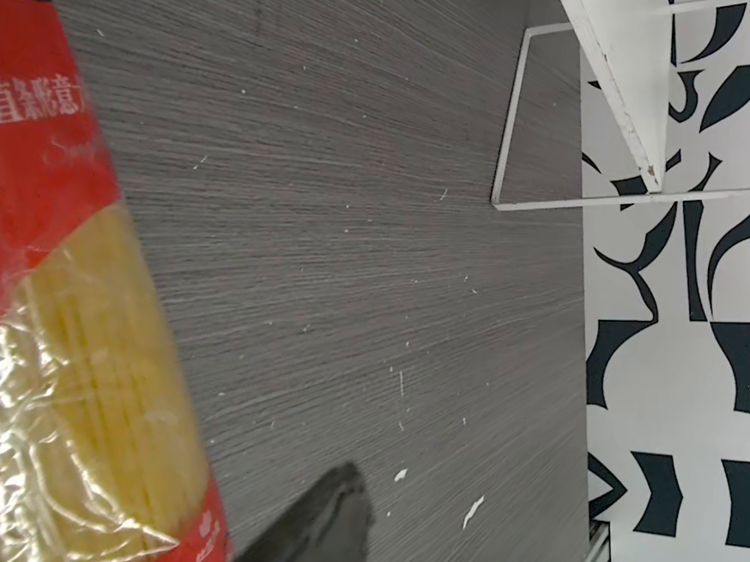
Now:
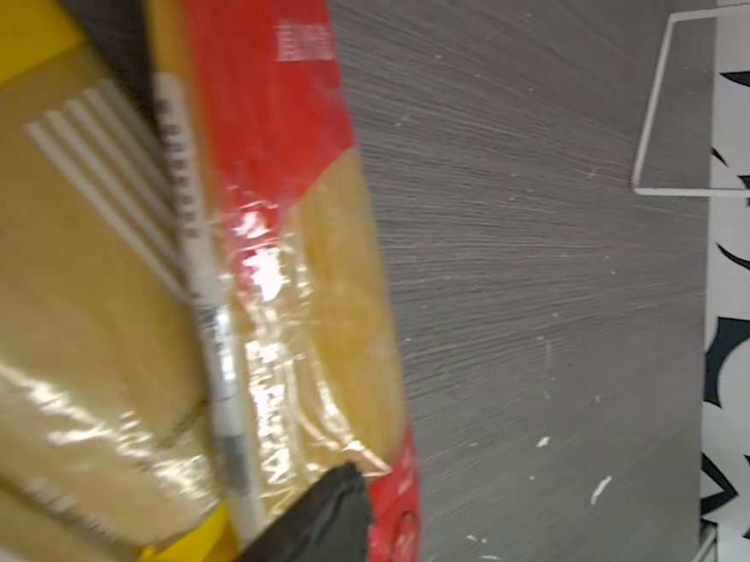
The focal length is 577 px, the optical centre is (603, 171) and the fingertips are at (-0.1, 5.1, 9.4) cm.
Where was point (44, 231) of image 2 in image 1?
out of view
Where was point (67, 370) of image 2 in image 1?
out of view
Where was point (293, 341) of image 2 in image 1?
[36, 424]
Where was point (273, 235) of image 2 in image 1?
out of view
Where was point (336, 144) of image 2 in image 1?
[88, 204]
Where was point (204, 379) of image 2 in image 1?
out of view
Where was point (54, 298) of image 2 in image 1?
out of view
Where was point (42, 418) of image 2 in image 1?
out of view
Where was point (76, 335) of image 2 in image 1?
out of view
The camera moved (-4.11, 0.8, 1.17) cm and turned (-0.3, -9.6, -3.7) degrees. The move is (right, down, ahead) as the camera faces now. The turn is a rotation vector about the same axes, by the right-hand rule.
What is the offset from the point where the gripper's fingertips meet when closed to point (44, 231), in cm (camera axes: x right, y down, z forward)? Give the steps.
Match in image 1: out of view, so can't triangulate
Depth ~ 15.1 cm
Right of the camera = (x - centre x) * depth / focal length = (44 - 603) * 15.1 / 577 = -14.6 cm
Down from the camera = (y - centre y) * depth / focal length = (231 - 171) * 15.1 / 577 = 1.6 cm
From the fingertips = (right, down, depth) - fingertips = (-14.6, 1.6, 15.1) - (-0.1, 5.1, 9.4) = (-14.5, -3.5, 5.7) cm
Would the fingertips close on that exact spot? no
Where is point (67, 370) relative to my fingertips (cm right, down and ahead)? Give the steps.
Match in image 1: out of view, so can't triangulate
Depth ~ 15.6 cm
Right of the camera ~ -14.6 cm
Down from the camera ~ 5.0 cm
From the fingertips = (right, down, depth) - fingertips = (-14.6, 5.0, 15.6) - (-0.1, 5.1, 9.4) = (-14.5, -0.1, 6.2) cm
Would the fingertips close on that exact spot? no
